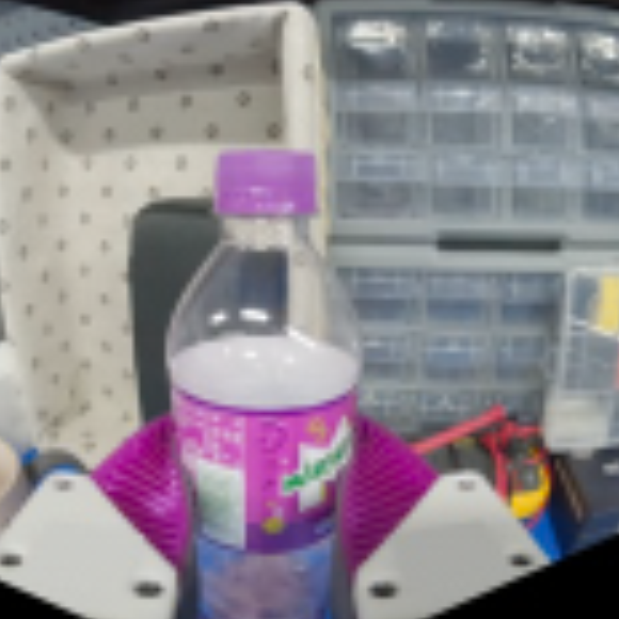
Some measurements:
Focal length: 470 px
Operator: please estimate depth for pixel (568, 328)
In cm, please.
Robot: 28.5 cm.
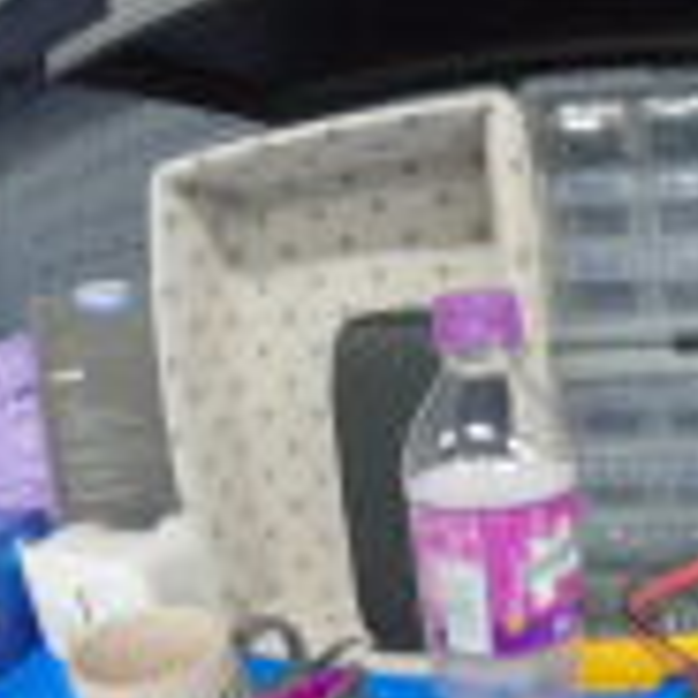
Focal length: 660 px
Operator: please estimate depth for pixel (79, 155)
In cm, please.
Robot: 81.5 cm.
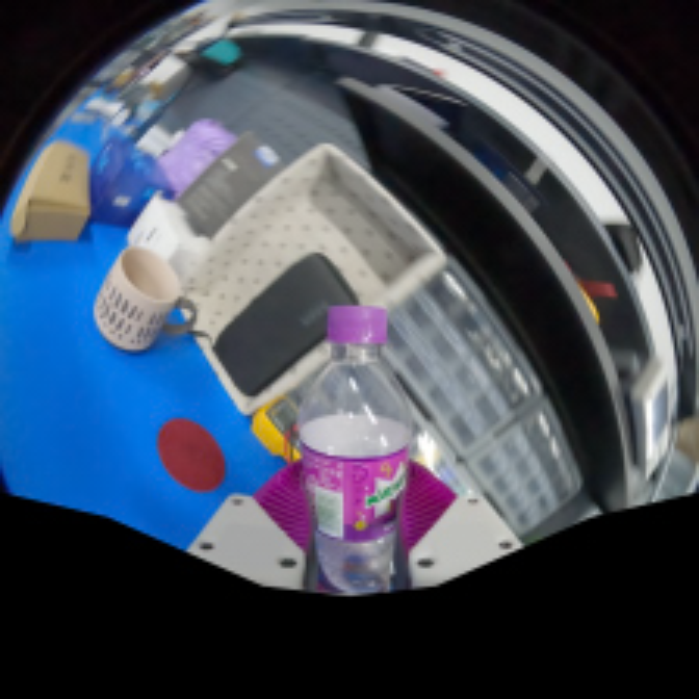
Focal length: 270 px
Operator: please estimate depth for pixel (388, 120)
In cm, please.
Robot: 28.6 cm.
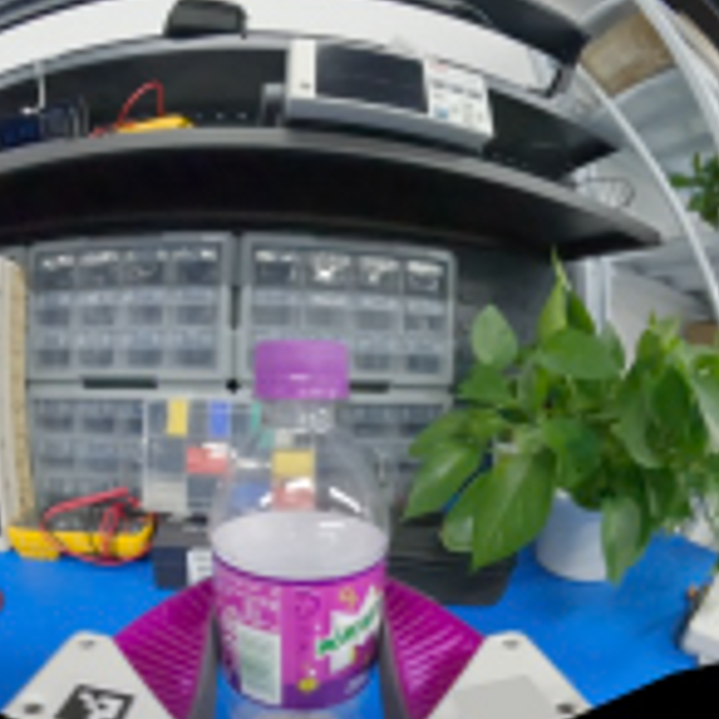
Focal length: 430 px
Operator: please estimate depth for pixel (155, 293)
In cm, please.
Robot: 46.1 cm.
